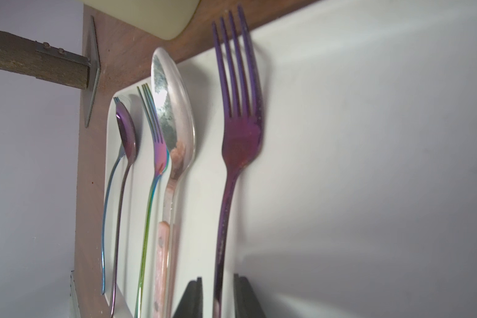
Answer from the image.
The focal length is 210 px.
[request] Looking through the wrist camera, do I go up or down to face the white tray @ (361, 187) head-on?
[reply] Up
[request] In a straight line, how far is the purple spoon @ (123, 116) from the fingertips?
[reply] Approximately 0.164 m
[request] To line the hand up with the purple fork, how far left or right, and how far up or down?
[reply] Right 0.012 m, up 0.062 m
[request] In the wrist view, how should the gripper be shifted to sit in line with the silver spoon @ (170, 95)?
[reply] Left 0.023 m, up 0.073 m
[request] How far does the hand need to go straight ahead to be even with the purple fork?
[reply] Approximately 0.025 m
[request] Which side of the fingers is the white tray on, and how far over?
[reply] Right 0.042 m
[request] How far must I push the gripper forward so the fingertips line up with the silver spoon @ (170, 95)?
[reply] Approximately 0.053 m
